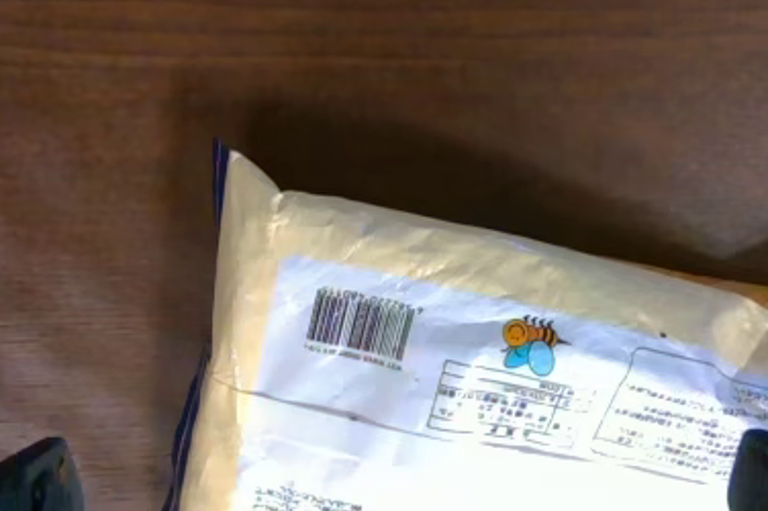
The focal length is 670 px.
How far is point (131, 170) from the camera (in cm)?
18.7
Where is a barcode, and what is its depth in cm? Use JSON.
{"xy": [360, 323], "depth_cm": 16.4}
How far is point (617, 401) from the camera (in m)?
0.173
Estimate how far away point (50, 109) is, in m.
0.181
